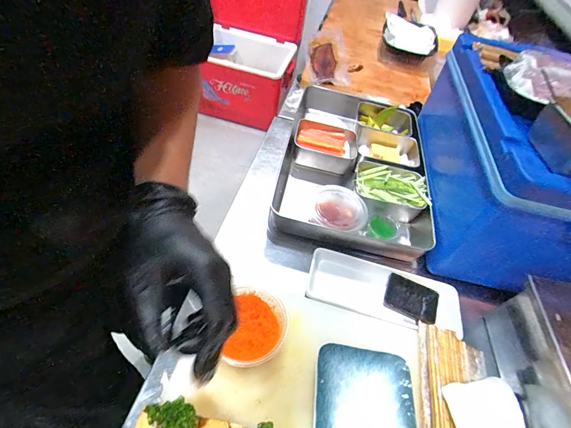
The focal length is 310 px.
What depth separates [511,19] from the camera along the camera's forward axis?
1160 mm

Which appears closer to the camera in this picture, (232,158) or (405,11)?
(405,11)

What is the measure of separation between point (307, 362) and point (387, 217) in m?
0.299

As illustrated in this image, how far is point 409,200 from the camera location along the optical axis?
57.9 cm

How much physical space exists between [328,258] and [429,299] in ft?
0.571

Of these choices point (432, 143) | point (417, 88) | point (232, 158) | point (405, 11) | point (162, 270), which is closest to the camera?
point (162, 270)

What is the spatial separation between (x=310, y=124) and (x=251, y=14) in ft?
5.589

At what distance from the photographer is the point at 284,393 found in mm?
380

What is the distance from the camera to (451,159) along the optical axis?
55.9 centimetres

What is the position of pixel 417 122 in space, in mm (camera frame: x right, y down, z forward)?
(310, -216, 724)

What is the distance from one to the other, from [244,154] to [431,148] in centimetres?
142.9

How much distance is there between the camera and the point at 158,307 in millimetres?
232

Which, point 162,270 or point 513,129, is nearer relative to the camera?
point 162,270

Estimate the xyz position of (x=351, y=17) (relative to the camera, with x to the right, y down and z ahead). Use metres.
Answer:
(0.261, -0.779, 1.221)

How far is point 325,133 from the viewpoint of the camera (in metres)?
0.689

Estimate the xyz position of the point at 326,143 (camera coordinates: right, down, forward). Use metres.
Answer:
(0.090, -0.157, 0.679)

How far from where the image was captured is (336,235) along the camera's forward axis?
0.517m

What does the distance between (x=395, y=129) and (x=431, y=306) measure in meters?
0.439

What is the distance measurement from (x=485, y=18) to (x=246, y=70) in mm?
1265

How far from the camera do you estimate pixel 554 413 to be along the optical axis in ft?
1.269

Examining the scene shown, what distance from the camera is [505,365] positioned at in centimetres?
48.0

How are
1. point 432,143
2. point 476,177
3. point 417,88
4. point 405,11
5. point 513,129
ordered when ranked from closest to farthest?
point 513,129, point 476,177, point 432,143, point 417,88, point 405,11

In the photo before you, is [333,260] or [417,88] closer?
[333,260]
